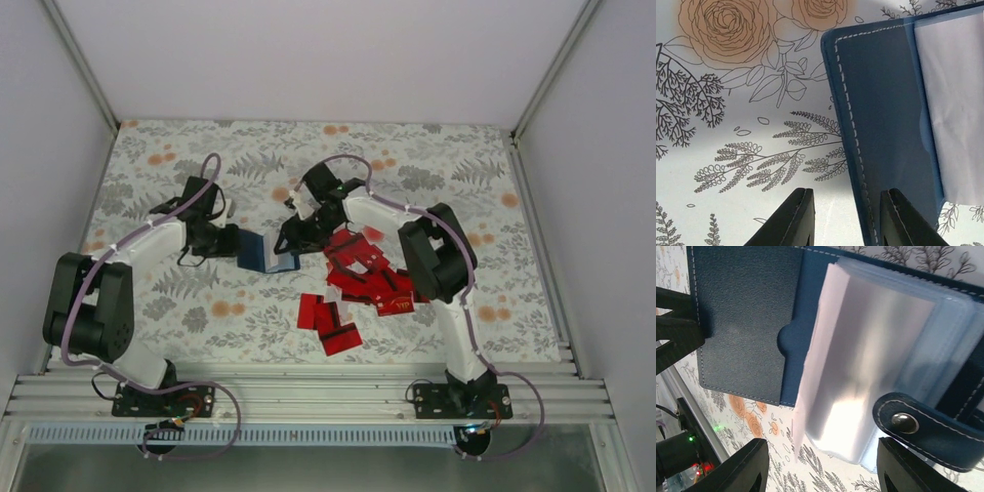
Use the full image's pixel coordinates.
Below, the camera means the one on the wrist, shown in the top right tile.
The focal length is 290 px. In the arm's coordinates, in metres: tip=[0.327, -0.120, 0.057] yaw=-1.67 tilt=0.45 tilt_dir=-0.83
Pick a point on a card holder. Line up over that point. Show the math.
Card holder: at (880, 127)
Spot straight below the gripper: (817, 159)
Gap right in the image ≈ 0.018 m
Gap up in the image ≈ 0.021 m
Image right, in the arm's axes = (cos(yaw), sin(yaw)) = (cos(-1.67), sin(-1.67)) = (-0.099, -0.995)
Image up, in the arm's axes = (-sin(yaw), cos(yaw)) = (0.995, -0.099)
Move = gap right × image right + gap up × image up = 0.018 × (-0.099, -0.995) + 0.021 × (0.995, -0.099) = (0.019, -0.020) m
Target = tip + move = (0.327, -0.120) + (0.019, -0.020) = (0.346, -0.140) m
Distance to move = √(0.019² + (-0.020)²) = 0.028 m
Lined up to begin with (within 0.02 m)? 0.028 ≥ 0.02, so no
